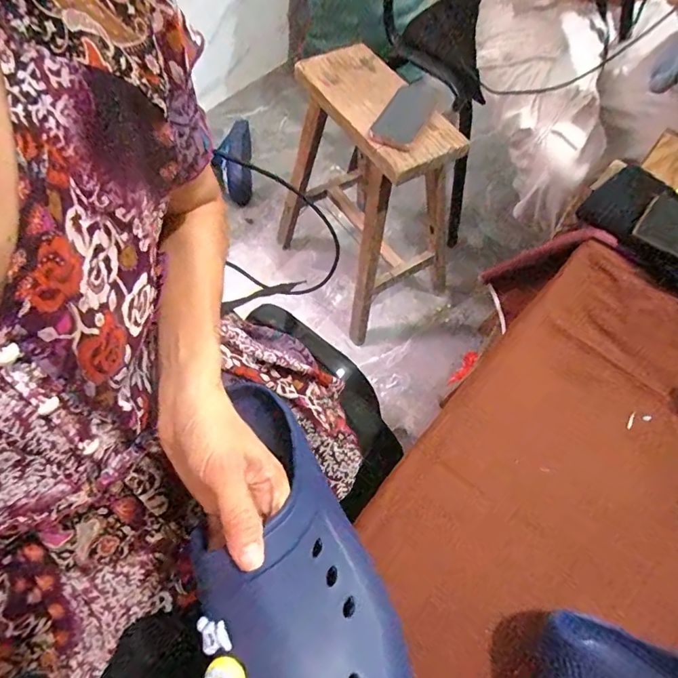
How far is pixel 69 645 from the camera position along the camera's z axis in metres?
0.383

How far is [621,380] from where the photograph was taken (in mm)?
458

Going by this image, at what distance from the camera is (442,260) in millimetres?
1264

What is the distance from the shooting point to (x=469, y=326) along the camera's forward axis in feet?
4.143

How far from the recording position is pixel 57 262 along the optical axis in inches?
9.00

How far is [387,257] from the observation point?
112.5cm

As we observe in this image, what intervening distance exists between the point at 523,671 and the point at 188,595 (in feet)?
0.976

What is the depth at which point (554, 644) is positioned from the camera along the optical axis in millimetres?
305

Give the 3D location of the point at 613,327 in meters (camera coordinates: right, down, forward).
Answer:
(0.281, -0.012, 0.474)

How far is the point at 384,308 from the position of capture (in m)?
1.303

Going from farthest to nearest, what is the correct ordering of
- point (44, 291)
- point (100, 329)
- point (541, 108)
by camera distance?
1. point (541, 108)
2. point (100, 329)
3. point (44, 291)

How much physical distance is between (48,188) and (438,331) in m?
1.110

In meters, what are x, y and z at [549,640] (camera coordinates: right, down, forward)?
(0.140, 0.201, 0.308)

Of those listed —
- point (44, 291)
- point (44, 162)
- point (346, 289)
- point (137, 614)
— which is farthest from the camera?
point (346, 289)

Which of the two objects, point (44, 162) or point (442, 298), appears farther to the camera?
point (442, 298)

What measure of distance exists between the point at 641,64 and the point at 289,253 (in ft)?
3.012

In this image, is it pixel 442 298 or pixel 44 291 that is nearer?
pixel 44 291

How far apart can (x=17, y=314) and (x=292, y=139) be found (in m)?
1.687

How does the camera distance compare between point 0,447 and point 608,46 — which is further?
point 608,46

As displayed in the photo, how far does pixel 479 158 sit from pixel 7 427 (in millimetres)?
1630

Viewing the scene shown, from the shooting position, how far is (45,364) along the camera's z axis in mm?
255

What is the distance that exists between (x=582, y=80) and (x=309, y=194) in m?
0.652

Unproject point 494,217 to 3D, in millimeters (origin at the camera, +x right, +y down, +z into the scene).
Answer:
(525, -410, 1560)
